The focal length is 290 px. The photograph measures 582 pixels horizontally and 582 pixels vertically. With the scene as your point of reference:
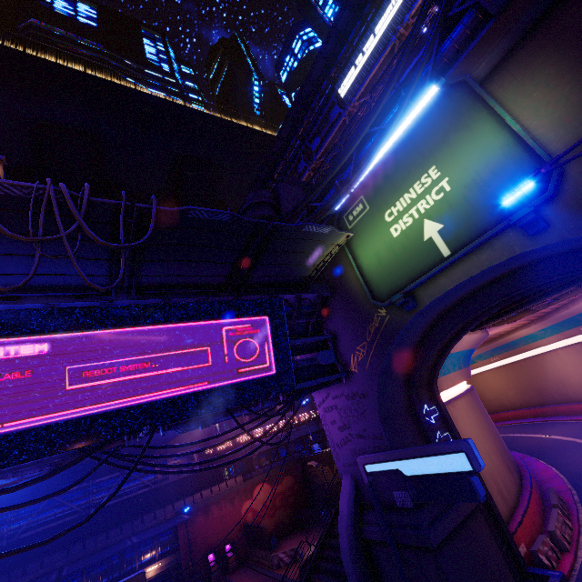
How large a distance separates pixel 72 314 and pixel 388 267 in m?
12.0

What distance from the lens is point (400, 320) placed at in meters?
13.1

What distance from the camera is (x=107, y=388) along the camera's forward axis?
9.52 meters

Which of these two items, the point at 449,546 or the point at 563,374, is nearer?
the point at 449,546

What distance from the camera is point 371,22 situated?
32094 millimetres

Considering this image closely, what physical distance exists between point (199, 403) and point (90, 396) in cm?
352

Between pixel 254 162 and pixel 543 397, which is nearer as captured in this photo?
pixel 543 397

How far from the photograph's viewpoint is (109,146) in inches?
2375

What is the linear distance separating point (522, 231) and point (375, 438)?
36.3 feet

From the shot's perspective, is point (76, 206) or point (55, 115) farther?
point (55, 115)

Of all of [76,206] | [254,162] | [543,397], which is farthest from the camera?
[254,162]

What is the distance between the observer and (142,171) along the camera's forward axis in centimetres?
6738

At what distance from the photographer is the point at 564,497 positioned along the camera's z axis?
740 inches

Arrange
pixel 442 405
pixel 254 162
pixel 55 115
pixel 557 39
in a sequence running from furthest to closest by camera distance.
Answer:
1. pixel 254 162
2. pixel 55 115
3. pixel 442 405
4. pixel 557 39

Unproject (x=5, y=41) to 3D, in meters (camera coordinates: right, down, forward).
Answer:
(-60.60, -52.89, 61.66)

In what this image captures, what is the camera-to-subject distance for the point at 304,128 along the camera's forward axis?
40844mm

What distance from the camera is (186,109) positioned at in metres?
68.4

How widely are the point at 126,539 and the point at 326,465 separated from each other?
1839cm

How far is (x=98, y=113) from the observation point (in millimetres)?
55656

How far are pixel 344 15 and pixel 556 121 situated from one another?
34331 mm

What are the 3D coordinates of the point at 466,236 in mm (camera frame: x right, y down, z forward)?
(6146, -1890, 10164)

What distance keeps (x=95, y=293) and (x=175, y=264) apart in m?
2.80

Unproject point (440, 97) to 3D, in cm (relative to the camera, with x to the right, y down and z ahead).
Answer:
(555, -717, 1080)
